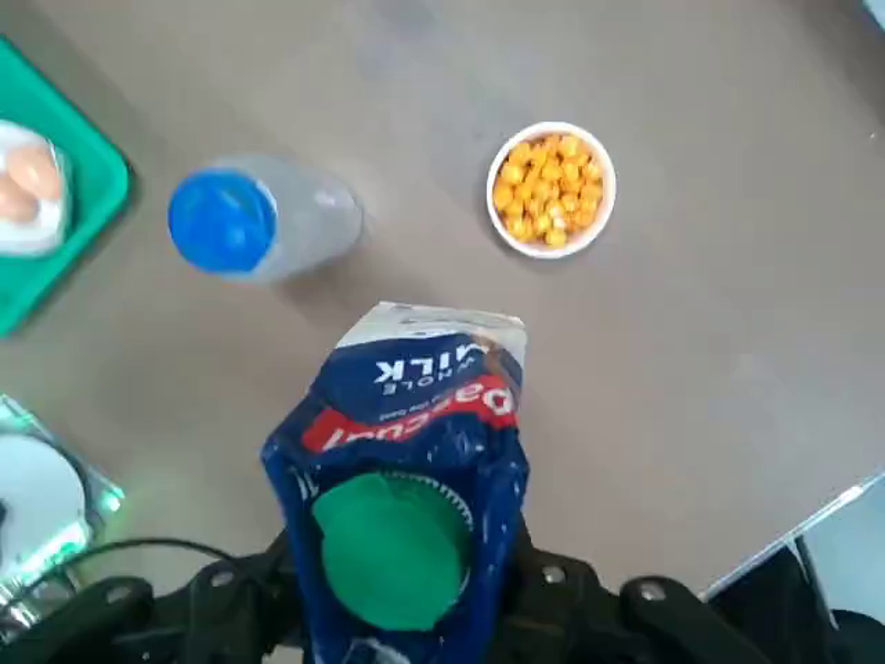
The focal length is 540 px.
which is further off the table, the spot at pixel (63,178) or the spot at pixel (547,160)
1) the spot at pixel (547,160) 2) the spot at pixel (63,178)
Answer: 1
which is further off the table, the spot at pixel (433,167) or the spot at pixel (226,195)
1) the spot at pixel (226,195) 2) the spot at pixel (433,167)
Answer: 1
